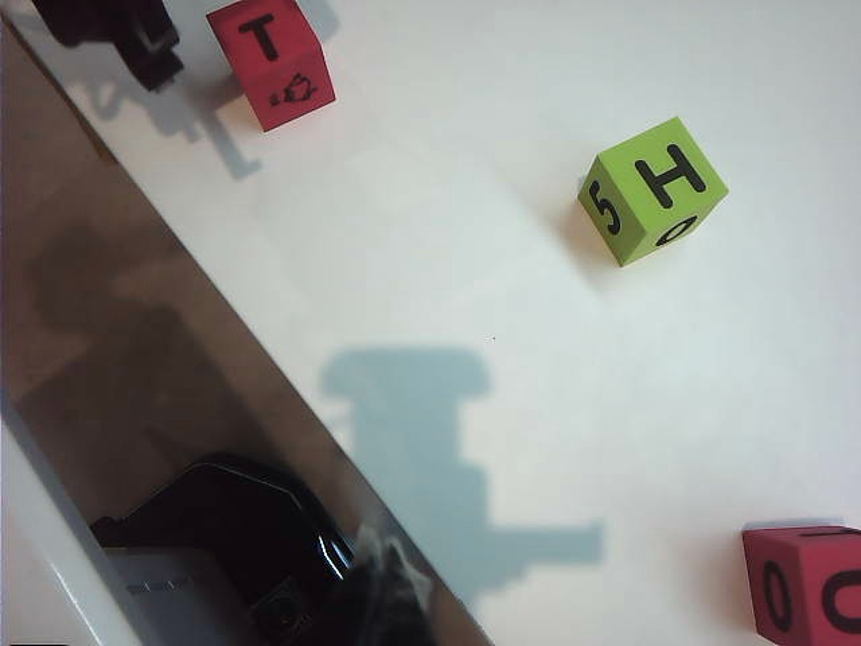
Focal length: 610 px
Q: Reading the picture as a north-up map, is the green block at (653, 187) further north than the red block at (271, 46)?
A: No.
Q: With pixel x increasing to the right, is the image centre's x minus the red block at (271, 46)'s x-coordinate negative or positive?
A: Positive.
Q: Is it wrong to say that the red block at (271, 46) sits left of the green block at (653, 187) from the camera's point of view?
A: No.
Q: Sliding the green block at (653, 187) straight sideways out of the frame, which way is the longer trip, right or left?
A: Left.
